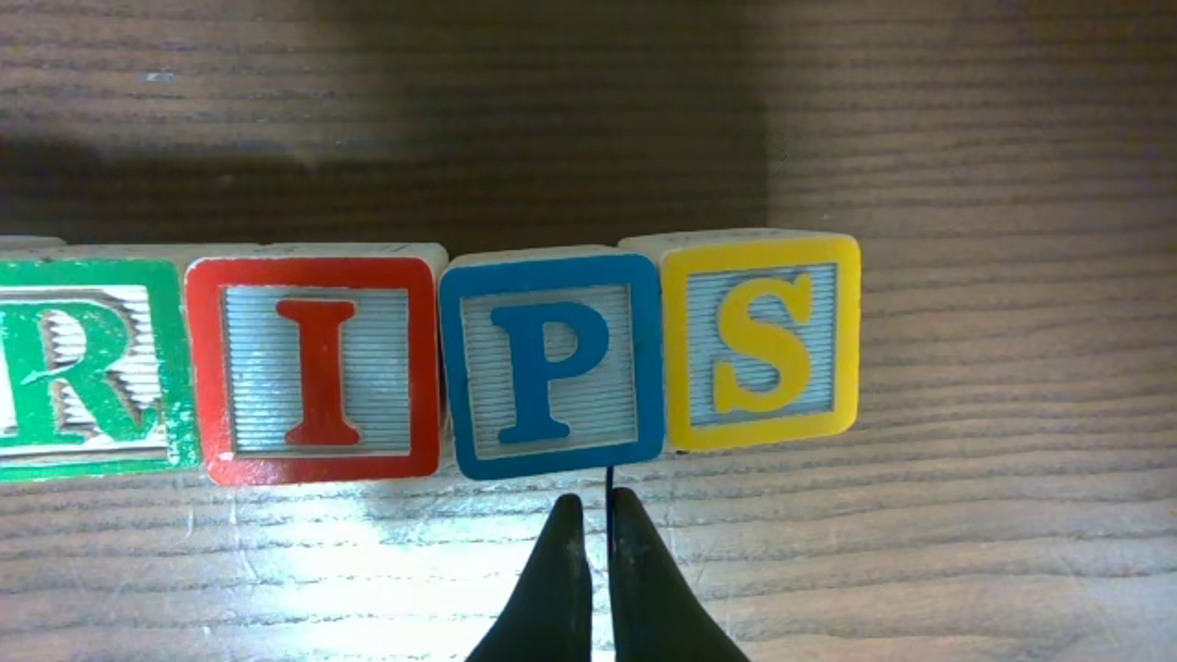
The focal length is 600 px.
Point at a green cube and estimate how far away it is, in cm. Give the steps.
Position in the image: (96, 370)
Edge pixels: (86, 254), (100, 474)
Size in the image = sqrt((100 - 86)^2 + (474 - 254)^2) = 220 px
Actual size: about 2.8 cm
Depth = focal length * actual size / size in the image = 600 * 2.8 / 220 = 7.6 cm
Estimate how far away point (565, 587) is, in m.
0.067
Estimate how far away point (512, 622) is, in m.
0.061
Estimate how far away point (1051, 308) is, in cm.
12.6
